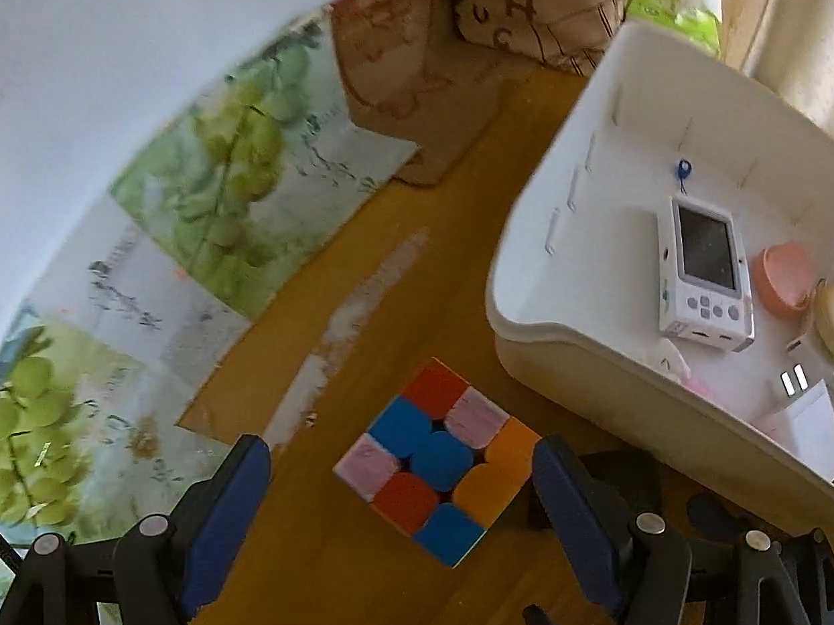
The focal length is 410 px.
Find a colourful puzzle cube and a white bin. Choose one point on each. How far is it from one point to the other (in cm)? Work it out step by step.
Colourful puzzle cube: pixel (435, 462), depth ≈ 13.4 cm
White bin: pixel (544, 260), depth ≈ 21.5 cm
Offset across the image ≈ 10.8 cm
Depth offset = 21.5 - 13.4 = 8.1 cm
Total distance = √(offset across the image² + depth offset²) = √(10.8² + 8.1²) = 13.5 cm
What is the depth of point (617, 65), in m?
0.19
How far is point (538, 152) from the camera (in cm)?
25.0
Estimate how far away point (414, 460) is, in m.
0.14
